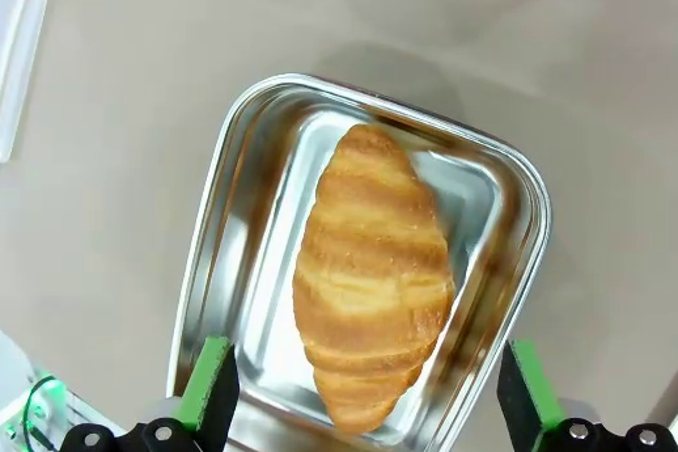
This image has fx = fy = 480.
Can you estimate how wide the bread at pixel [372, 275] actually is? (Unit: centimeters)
6.7 centimeters

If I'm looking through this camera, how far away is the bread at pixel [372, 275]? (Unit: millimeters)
183 millimeters

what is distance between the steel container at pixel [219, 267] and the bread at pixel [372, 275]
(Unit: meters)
0.072 meters

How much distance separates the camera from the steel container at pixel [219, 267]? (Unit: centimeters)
20.4 centimeters

